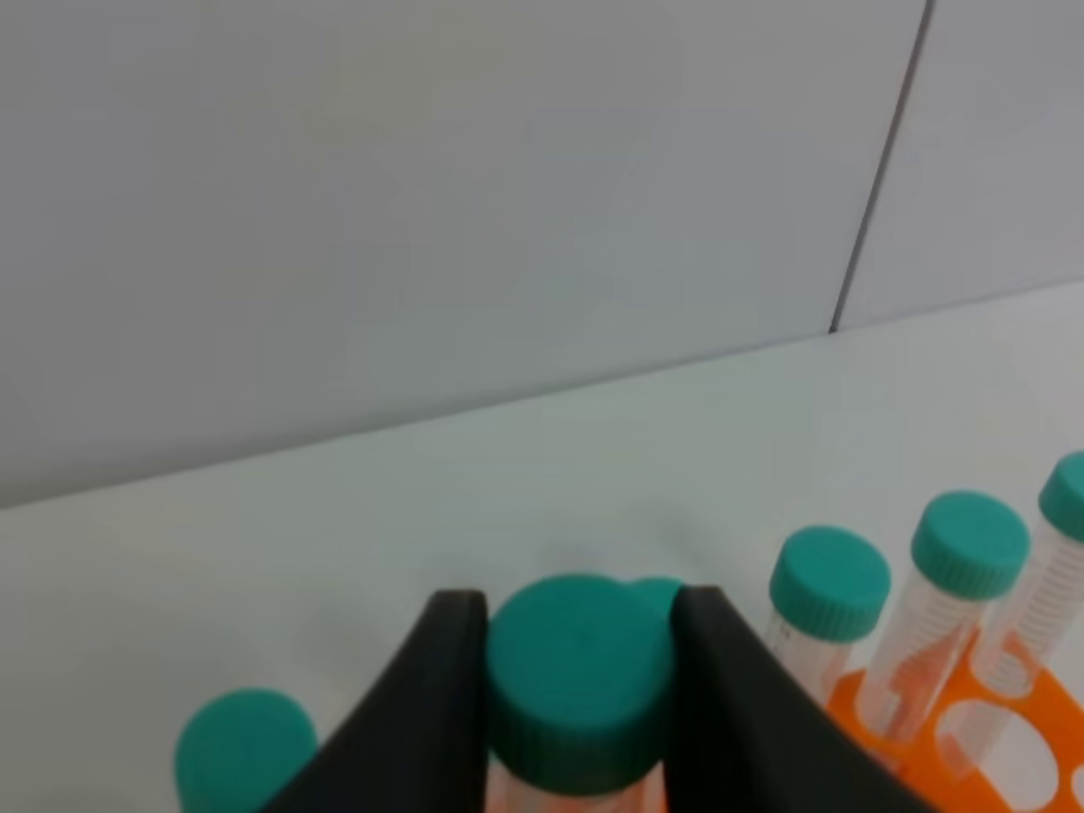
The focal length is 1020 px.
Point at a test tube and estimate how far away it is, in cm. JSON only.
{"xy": [576, 676], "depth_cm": 9.9}
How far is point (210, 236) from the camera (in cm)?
33.9
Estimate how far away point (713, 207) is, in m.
0.420
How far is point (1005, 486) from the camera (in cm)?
42.0
